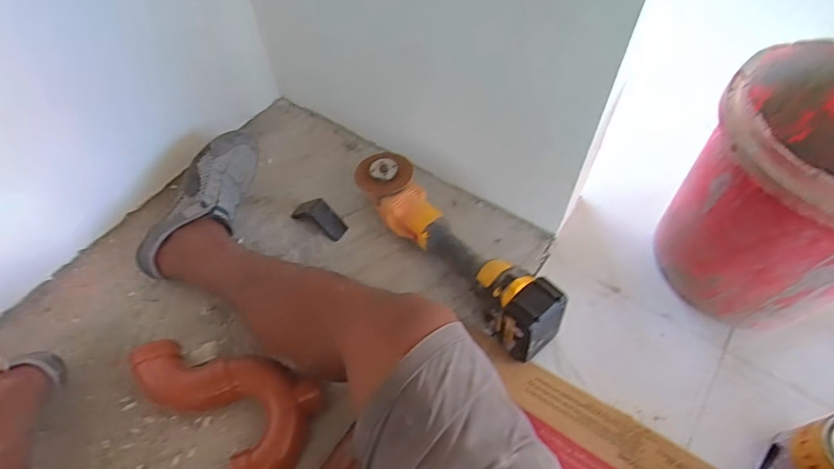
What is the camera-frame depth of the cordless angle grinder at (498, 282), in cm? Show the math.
Edges: (369, 156), (551, 338)
Actual size across the view ≈ 39.2 cm
Size in the image = √((551 - 369)² + (338 - 156)²) = 257 px
Focal length ≈ 480 px
Depth = focal length × actual size / size in the image = 480 × 39.2 / 257 = 73.2 cm
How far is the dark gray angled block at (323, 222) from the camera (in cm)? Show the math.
Edges: (299, 204), (347, 230)
Actual size across the view ≈ 9.1 cm
Size in the image = √((347 - 299)² + (230 - 204)²) = 55 px
Depth = focal length × actual size / size in the image = 480 × 9.1 / 55 = 79.4 cm
